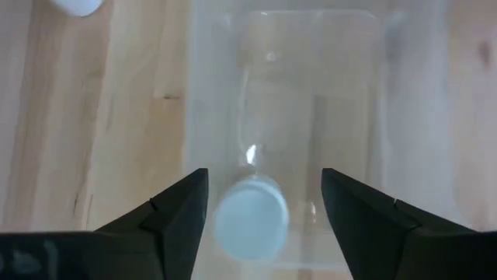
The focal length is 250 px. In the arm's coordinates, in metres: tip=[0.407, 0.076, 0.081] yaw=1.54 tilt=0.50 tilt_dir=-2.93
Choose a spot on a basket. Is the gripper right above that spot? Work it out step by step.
Basket: pixel (287, 117)
Spot straight below the gripper: (275, 177)
Gap right in the image ≈ 0.011 m
Gap up in the image ≈ 0.047 m
Image right, in the arm's axes = (cos(yaw), sin(yaw)) = (cos(1.54), sin(1.54)) = (0.031, 1.000)
Image up, in the arm's axes = (-sin(yaw), cos(yaw)) = (-1.000, 0.031)
Move = gap right × image right + gap up × image up = 0.011 × (0.031, 1.000) + 0.047 × (-1.000, 0.031) = (-0.047, 0.012) m
New position = tip + move = (0.407, 0.076) + (-0.047, 0.012) = (0.360, 0.088) m
Length of the move = √((-0.047)² + 0.012²) = 0.049 m
Lined up (within 0.02 m)? 0.049 ≥ 0.02, so no
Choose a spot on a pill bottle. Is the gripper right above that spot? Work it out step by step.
Pill bottle: pixel (250, 225)
Spot straight below the gripper: (275, 177)
Gap right in the image ≈ -0.010 m
Gap up in the image ≈ -0.021 m
Image right, in the arm's axes = (cos(yaw), sin(yaw)) = (cos(1.54), sin(1.54)) = (0.031, 1.000)
Image up, in the arm's axes = (-sin(yaw), cos(yaw)) = (-1.000, 0.031)
Move = gap right × image right + gap up × image up = -0.010 × (0.031, 1.000) + (-0.021) × (-1.000, 0.031) = (0.021, -0.011) m
New position = tip + move = (0.407, 0.076) + (0.021, -0.011) = (0.428, 0.065) m
Length of the move = √(0.021² + (-0.011)²) = 0.024 m
Lined up (within 0.02 m)? 0.024 ≥ 0.02, so no
